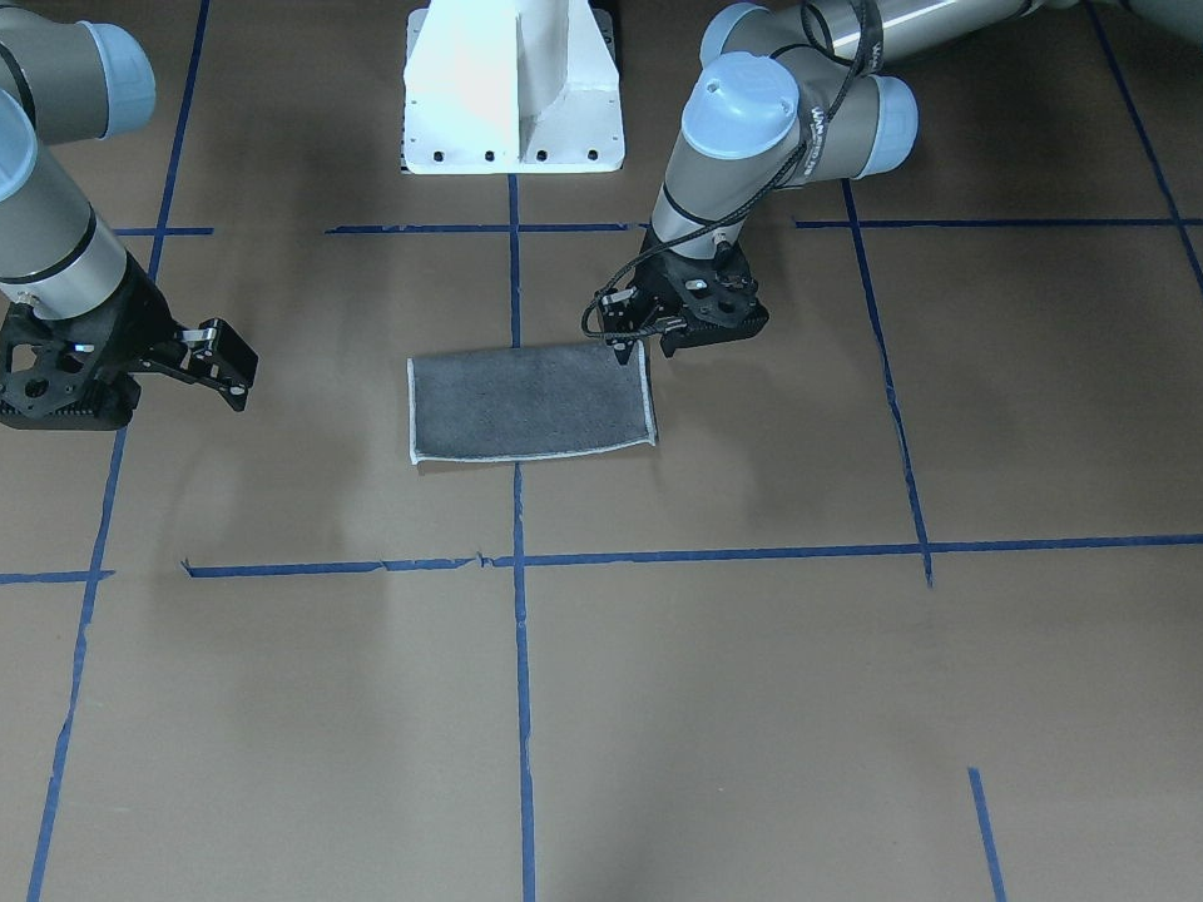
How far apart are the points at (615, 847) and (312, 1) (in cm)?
107.3
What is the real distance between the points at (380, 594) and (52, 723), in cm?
29.7
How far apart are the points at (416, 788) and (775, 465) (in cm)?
46.2
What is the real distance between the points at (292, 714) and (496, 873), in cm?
22.6
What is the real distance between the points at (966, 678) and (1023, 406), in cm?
30.9
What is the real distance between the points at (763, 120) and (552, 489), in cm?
40.3
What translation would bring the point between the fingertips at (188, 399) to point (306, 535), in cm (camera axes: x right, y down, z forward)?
6.1, 12.4, 11.8
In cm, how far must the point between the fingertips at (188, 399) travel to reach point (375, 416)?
20.5
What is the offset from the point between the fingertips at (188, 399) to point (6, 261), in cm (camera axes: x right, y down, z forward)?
-0.4, -6.4, -22.3
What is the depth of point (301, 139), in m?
1.034
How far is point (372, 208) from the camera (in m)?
1.000
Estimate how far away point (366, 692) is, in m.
0.777
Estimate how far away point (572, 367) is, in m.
0.913
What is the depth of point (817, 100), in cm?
65.0
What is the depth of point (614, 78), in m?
1.069
